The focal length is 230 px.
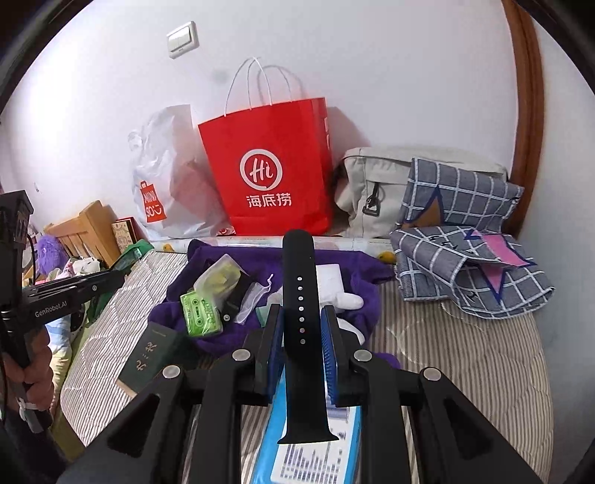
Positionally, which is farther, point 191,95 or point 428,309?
point 191,95

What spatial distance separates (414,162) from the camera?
1.008ft

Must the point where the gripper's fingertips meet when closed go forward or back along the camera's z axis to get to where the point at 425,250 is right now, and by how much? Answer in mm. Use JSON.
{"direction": "forward", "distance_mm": 137}

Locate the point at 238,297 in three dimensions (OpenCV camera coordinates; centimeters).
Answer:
(-10.5, 7.1, 36.0)

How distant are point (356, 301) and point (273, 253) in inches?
7.53

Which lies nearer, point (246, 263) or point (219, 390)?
point (219, 390)

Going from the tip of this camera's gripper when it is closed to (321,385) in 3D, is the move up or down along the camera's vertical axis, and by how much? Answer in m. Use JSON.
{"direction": "down", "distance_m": 0.029}

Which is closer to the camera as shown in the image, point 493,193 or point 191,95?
point 493,193

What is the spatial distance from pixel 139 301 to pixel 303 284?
462mm

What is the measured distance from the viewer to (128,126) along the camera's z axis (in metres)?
0.478

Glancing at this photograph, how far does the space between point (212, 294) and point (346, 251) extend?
0.231 meters

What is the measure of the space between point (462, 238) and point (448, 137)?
0.804 feet

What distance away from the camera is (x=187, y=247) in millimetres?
482

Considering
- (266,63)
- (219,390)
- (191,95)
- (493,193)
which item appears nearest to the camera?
(219,390)

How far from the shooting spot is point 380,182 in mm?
377

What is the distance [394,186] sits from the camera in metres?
0.366

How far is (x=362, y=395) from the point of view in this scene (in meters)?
0.064

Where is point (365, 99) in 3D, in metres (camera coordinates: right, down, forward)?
(0.130, -0.314, 0.380)

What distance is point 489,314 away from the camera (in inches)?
8.84

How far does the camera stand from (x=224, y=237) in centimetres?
46.7

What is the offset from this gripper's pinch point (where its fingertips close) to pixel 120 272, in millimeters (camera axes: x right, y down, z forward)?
(-183, -17, 46)

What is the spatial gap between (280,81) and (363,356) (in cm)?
50.8

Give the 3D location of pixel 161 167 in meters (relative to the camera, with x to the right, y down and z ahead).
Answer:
(-0.298, -0.181, 0.393)

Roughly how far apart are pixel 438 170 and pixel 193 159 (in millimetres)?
486

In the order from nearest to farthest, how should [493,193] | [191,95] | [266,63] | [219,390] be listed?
[219,390] → [493,193] → [266,63] → [191,95]

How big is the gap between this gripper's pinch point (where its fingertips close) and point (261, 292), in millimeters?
257

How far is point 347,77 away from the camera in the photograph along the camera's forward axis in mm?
356
